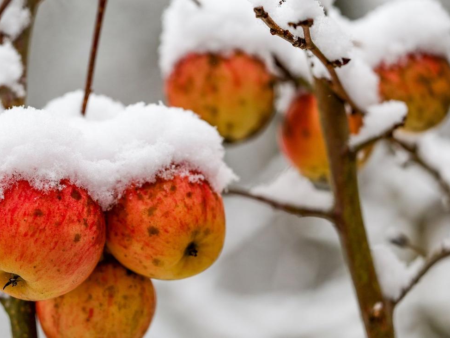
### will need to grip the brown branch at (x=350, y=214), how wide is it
0.016 metres.

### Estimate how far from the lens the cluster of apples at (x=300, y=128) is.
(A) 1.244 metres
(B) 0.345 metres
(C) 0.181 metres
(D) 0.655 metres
(D)

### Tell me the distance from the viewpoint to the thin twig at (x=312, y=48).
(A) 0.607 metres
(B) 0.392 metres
(B)

